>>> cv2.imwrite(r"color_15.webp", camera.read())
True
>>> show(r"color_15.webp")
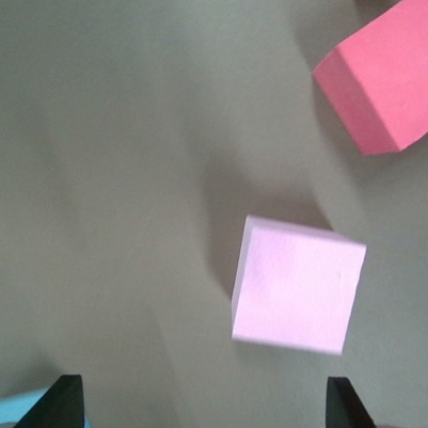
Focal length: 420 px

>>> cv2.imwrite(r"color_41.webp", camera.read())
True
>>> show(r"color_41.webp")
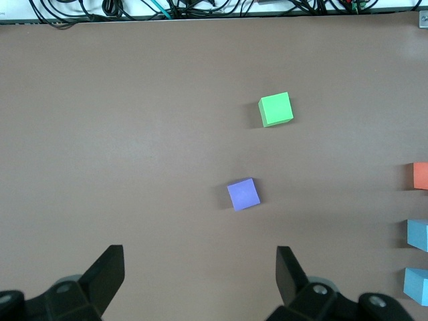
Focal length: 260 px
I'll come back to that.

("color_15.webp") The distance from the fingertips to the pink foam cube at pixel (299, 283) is 8 cm.
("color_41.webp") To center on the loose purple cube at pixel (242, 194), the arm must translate right.
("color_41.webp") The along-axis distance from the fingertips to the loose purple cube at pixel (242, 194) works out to 42 cm.
